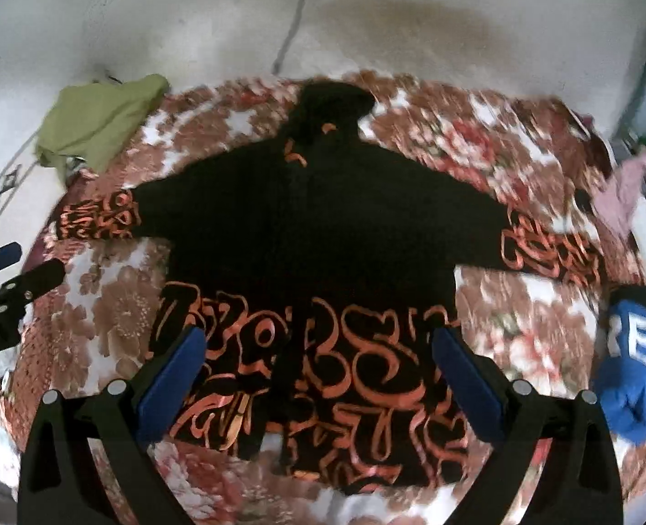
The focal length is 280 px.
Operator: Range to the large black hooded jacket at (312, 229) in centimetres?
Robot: The camera is 49.5 centimeters from the large black hooded jacket at (312, 229).
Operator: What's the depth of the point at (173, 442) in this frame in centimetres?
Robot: Maybe 31.8 centimeters.
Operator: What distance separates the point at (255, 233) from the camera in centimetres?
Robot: Maybe 49.5 centimeters.
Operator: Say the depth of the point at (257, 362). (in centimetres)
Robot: The camera is 37.9 centimeters from the point at (257, 362).
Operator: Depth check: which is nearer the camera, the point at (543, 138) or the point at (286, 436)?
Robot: The point at (286, 436) is closer to the camera.
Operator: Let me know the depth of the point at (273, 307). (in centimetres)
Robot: It's 42.4 centimeters away.
